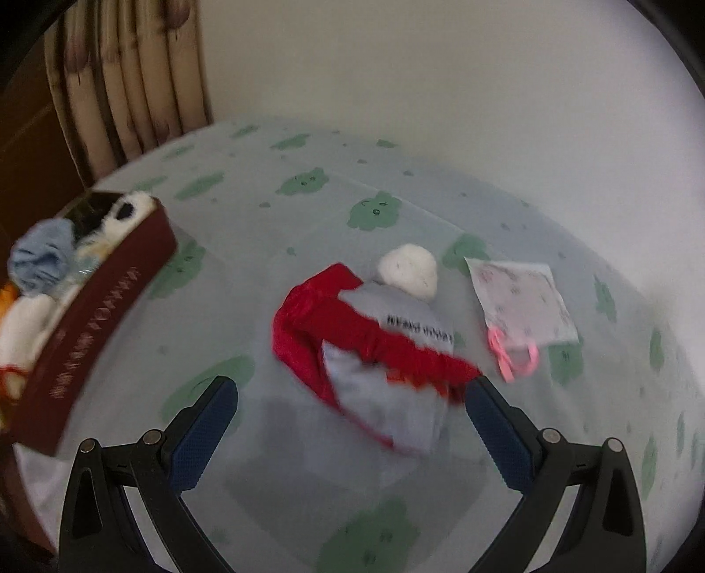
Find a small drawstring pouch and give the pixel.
(524, 303)
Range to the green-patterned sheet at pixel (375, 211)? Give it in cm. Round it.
Roughly 24 cm.
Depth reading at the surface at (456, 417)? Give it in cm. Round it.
Roughly 14 cm.
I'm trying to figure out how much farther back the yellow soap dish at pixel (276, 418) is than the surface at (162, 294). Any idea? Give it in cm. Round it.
I'd need a view that shows the yellow soap dish, and this one doesn't.
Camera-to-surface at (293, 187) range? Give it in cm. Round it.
Roughly 26 cm.
